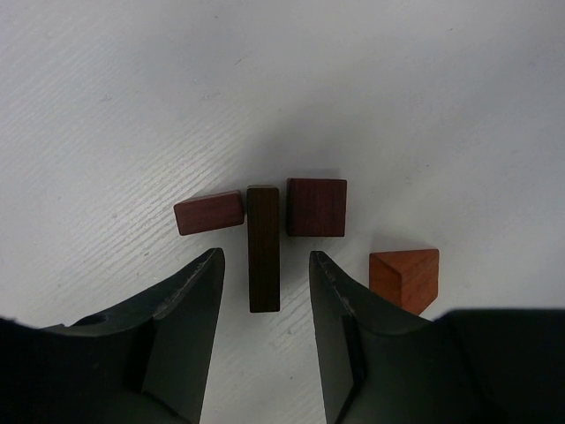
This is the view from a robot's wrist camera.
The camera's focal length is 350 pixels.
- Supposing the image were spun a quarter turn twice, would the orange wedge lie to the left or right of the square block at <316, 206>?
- Left.
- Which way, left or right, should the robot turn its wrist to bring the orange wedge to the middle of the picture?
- Right.
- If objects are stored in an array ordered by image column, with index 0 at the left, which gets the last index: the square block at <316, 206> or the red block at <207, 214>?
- The square block.
